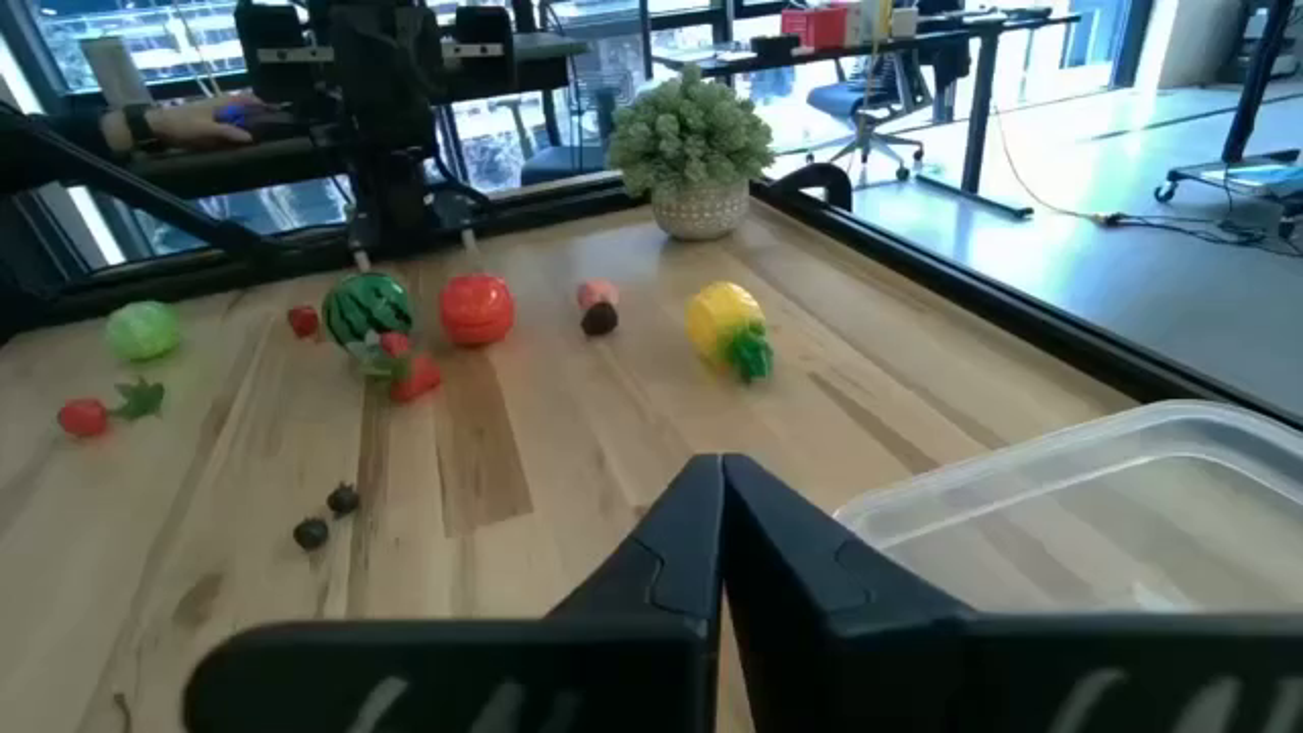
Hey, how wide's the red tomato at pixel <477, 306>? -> ~5.0 cm.
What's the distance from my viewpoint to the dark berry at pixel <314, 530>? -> ~32.1 cm.
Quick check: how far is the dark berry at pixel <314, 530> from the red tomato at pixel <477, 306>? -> ~20.1 cm.
